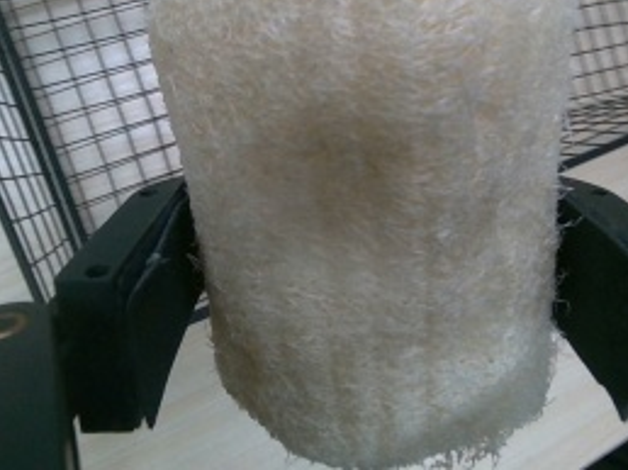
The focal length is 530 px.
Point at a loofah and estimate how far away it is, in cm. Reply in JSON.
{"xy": [361, 49], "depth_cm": 5.9}
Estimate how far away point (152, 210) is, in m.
0.084
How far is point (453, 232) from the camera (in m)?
0.068
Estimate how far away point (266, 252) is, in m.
0.072
